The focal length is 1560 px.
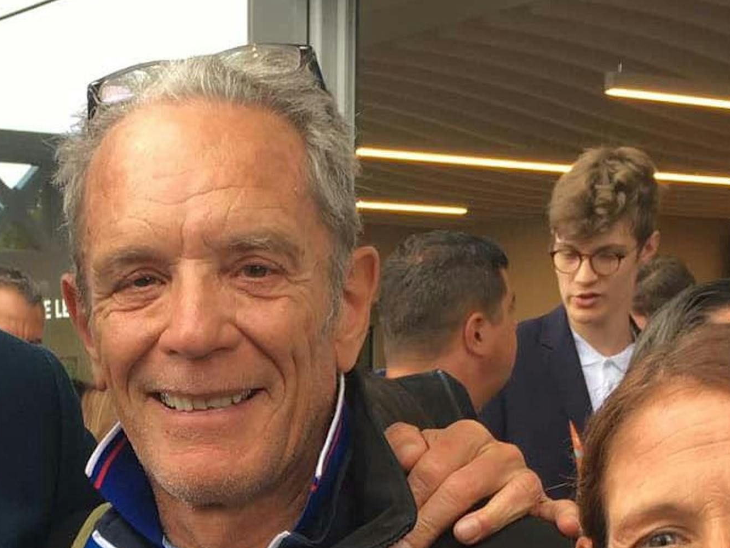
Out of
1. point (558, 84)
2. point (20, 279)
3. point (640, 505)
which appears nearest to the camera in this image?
point (640, 505)

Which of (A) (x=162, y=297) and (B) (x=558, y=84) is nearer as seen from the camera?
(A) (x=162, y=297)

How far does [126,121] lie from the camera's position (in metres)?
2.12

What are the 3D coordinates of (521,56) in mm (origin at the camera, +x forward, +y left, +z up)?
(11299, -1079, 1513)

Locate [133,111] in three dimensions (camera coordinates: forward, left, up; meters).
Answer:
(2.13, 0.32, 0.22)

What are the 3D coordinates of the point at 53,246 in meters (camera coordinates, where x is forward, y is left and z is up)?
(6.87, 1.38, 0.13)

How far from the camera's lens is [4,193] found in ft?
22.8

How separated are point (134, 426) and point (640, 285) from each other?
4.22 meters

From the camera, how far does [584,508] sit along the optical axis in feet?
5.77

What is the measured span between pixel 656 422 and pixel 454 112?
12.1m

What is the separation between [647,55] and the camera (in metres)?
11.2

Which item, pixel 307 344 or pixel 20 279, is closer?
pixel 307 344

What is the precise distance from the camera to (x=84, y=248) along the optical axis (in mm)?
2133

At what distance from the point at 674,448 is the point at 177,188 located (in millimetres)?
760

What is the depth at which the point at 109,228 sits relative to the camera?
2071mm

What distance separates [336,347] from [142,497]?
34 centimetres

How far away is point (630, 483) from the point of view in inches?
64.6

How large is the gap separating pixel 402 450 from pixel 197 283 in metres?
0.39

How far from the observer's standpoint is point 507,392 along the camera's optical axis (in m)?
5.29

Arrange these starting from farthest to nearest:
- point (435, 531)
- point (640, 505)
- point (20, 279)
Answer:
point (20, 279)
point (435, 531)
point (640, 505)

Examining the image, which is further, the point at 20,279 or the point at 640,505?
the point at 20,279

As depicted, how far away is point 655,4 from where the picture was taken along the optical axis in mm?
9659

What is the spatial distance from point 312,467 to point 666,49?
926 cm
